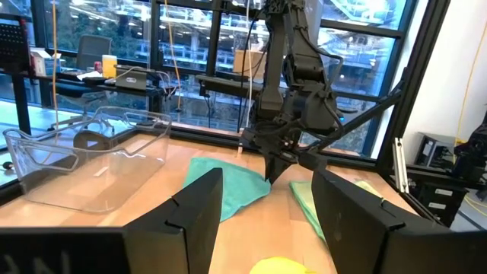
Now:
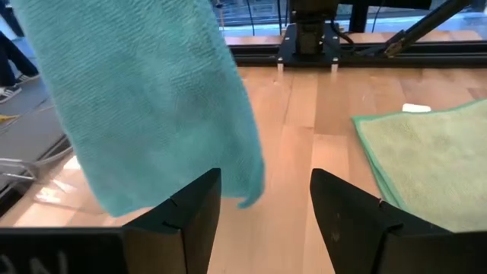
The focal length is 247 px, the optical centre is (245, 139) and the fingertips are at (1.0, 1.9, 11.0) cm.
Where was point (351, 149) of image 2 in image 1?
[289, 200]
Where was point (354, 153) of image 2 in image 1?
[291, 201]
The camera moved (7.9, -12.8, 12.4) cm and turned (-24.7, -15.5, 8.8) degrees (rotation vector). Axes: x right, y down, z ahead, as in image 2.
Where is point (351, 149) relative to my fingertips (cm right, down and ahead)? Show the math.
Same point in image 1: (289, 200)
Lens distortion: small
With the camera's turn undone = (289, 200) rotated by (24.7, 15.5, -8.8) degrees = (365, 78)
Parallax in y = 78 - 149 = -71 px
Pixels from centre = 78 - 139 = -61 px
Depth = (focal length * move down - pixels from centre * move ahead) / parallax = (247 * (-12.8) - (-61) * 12.4) / (-71) = (-3161.6 - (-756.4)) / (-71) = -2405.2 / (-71) = 33.9 cm
Right of the camera = (x - centre x) * depth / focal length = (351 - 245) * 33.9 / 247 = 14.5 cm
Down from the camera = (y - centre y) * depth / focal length = (149 - 139) * 33.9 / 247 = 1.4 cm
Offset = (right, down, depth) - fingertips = (14.5, 1.4, 33.9) - (1.0, 1.9, 11.0) = (13.5, -0.5, 22.9) cm
Between the fingers? no
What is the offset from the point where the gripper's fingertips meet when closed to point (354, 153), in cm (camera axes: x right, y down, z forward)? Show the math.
Same point in image 1: (291, 201)
Lens distortion: small
With the camera's turn undone = (291, 201) rotated by (24.7, 15.5, -8.8) degrees = (367, 79)
Parallax in y = 79 - 153 = -74 px
Pixels from centre = 79 - 139 = -60 px
Depth = (focal length * move down - pixels from centre * move ahead) / parallax = (247 * (-12.8) - (-60) * 12.4) / (-74) = (-3161.6 - (-744)) / (-74) = -2417.6 / (-74) = 32.7 cm
Right of the camera = (x - centre x) * depth / focal length = (354 - 245) * 32.7 / 247 = 14.4 cm
Down from the camera = (y - centre y) * depth / focal length = (153 - 139) * 32.7 / 247 = 1.9 cm
Offset = (right, down, depth) - fingertips = (14.4, 1.9, 32.7) - (1.0, 1.9, 11.0) = (13.4, 0.0, 21.7) cm
Between the fingers? no
